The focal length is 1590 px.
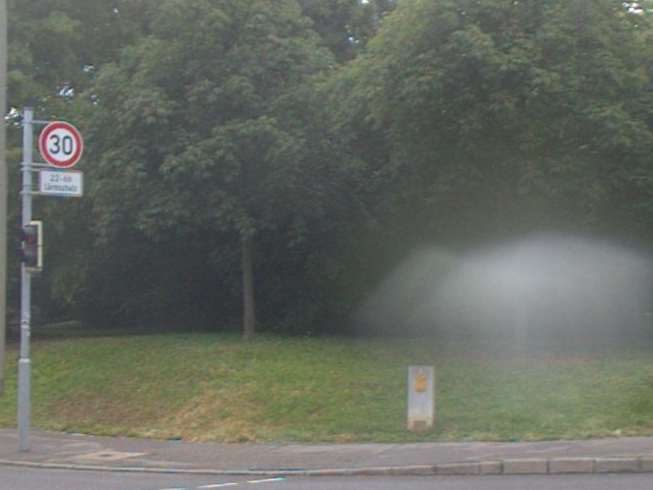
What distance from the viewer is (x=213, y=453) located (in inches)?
818

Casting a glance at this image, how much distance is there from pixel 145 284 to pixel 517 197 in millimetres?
16580

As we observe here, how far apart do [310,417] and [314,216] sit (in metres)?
8.51

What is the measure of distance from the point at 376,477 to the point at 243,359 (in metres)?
9.67

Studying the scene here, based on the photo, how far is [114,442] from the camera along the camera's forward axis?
73.9 ft

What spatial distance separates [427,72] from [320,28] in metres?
11.2

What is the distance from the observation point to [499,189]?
30.5 meters

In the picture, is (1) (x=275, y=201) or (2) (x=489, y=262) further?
(2) (x=489, y=262)

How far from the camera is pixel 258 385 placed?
24.7 m

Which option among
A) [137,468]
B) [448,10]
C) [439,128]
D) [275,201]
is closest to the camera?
[137,468]

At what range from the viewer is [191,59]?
30655 millimetres

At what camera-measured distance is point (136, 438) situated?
2321 centimetres

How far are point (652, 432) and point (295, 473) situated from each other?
17.7 ft

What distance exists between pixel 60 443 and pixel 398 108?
947 cm

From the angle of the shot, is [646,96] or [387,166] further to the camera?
[387,166]

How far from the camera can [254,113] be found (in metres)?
29.8

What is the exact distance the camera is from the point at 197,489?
17.0 metres

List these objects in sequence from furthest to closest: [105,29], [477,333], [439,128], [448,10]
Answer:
1. [105,29]
2. [477,333]
3. [439,128]
4. [448,10]

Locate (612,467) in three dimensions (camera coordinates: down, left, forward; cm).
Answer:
(238, -320, 1761)

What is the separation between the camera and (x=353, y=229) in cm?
3329

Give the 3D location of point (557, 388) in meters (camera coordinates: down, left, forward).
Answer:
(2.00, -3.38, 23.05)

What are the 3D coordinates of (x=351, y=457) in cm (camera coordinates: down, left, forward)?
(252, -31, 1969)

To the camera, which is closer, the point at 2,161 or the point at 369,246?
the point at 2,161
